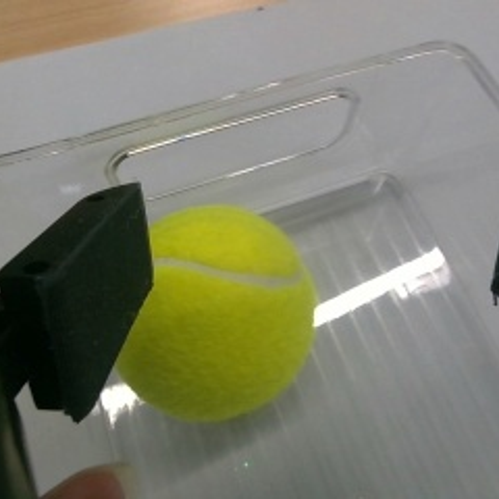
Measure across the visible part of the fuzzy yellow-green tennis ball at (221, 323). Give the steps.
Real span: about 6.3 cm
Endpoints: (197, 420), (250, 213)
Span in pixels = sqrt((250 - 197)^2 + (420 - 213)^2) = 214 px
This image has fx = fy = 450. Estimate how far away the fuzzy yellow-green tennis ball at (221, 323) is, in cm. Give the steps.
Distance from the camera = focal length * real span / span in pixels = 450 * 6.3 / 214 = 13.2 cm
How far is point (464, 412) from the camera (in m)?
0.17
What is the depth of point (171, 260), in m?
0.12
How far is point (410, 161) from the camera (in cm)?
21.7
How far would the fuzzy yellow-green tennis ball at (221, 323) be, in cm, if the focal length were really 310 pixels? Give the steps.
Distance from the camera = focal length * real span / span in pixels = 310 * 6.3 / 214 = 9.1 cm
